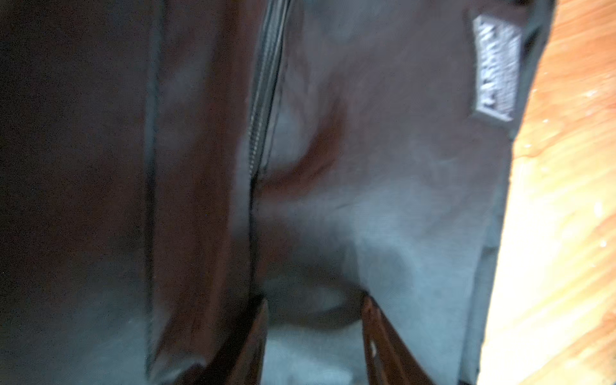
[INFO] extra camera distance point (558,67) compared to point (114,26): 8.6 cm.
[INFO] measured distance point (468,160) to point (376,321): 8.2 cm.
[INFO] camera depth of point (145,47): 9.4 cm.
[INFO] depth at point (468,160): 10.4 cm.
[INFO] point (327,55) range from camera: 9.5 cm.
[INFO] viewer distance to point (147,370): 9.5 cm.
[INFO] point (376,321) distance to camera: 7.9 cm.
